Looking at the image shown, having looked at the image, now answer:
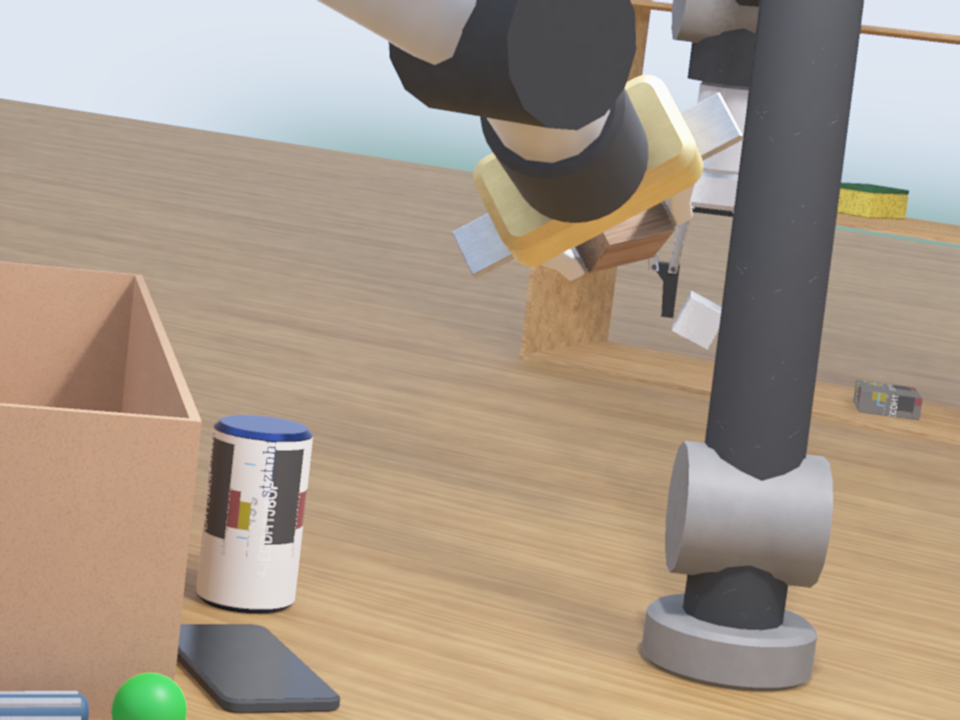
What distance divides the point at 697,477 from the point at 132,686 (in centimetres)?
42.1

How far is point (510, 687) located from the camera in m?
1.357

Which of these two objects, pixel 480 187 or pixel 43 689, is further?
pixel 43 689

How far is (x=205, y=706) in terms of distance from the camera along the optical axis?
1.249 meters

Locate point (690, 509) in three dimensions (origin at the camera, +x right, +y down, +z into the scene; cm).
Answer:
(13.4, 9.5, 140.4)

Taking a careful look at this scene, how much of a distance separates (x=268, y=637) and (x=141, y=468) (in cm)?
22.3

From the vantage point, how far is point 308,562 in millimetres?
1603

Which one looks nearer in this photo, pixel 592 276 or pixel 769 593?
pixel 769 593

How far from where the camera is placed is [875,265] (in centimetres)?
474.9

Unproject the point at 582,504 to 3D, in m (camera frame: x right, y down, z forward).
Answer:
(0.090, 0.126, 1.921)

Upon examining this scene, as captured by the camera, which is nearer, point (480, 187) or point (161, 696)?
point (480, 187)

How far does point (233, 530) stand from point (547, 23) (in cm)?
74.7

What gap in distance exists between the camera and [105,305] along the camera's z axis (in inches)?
69.31

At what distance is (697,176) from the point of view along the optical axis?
92.0 cm

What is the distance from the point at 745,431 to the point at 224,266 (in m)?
1.986

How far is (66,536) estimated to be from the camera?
118.5 centimetres

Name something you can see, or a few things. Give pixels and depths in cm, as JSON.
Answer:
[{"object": "block", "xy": [698, 320], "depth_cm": 172.8}]

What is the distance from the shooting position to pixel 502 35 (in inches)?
29.19
